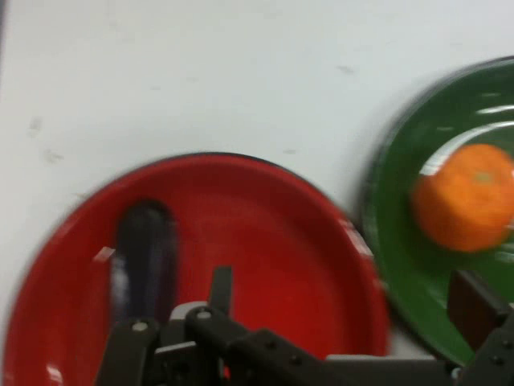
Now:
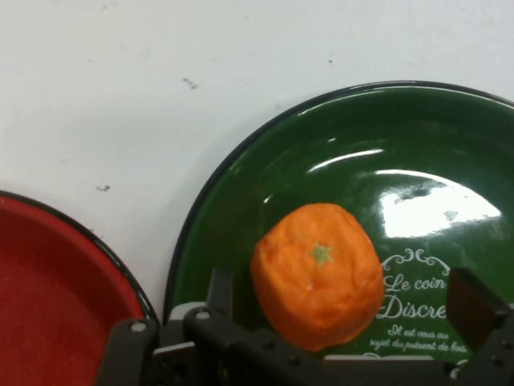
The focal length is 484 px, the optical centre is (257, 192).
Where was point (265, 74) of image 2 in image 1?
[404, 57]
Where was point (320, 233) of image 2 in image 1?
[480, 164]
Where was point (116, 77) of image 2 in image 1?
[287, 68]
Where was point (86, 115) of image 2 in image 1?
[269, 98]
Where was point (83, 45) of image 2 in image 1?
[258, 46]
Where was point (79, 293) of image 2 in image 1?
[290, 221]
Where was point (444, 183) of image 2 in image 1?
out of view
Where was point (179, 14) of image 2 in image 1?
[329, 17]
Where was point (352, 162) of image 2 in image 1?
[484, 119]
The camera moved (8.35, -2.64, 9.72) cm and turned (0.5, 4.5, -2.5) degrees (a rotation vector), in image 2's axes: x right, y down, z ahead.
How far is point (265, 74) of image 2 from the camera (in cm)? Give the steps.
Same point in image 1: (404, 57)
Lens distortion: small
With the camera's turn undone = (404, 57) rotated by (-0.5, -4.5, 2.5) degrees = (369, 70)
Parallax in x = 369 - 265 = 104 px
Pixels from centre = 369 - 257 = 112 px
Depth = (focal length * move right - pixels from centre * move ahead) / parallax = (484 * 8.35 - 112 * 9.72) / 104 = (4041.4 - 1088.64) / 104 = 2952.76 / 104 = 28.4 cm
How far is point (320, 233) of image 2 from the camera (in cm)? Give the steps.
Same point in image 1: (480, 164)
Lens distortion: small
With the camera's turn undone = (480, 164) rotated by (-0.5, -4.5, 2.5) degrees = (436, 178)
Parallax in x = 436 - 320 = 116 px
Pixels from centre = 436 - 257 = 179 px
Depth = (focal length * move right - pixels from centre * move ahead) / parallax = (484 * 8.35 - 179 * 9.72) / 116 = (4041.4 - 1739.88) / 116 = 2301.52 / 116 = 19.8 cm
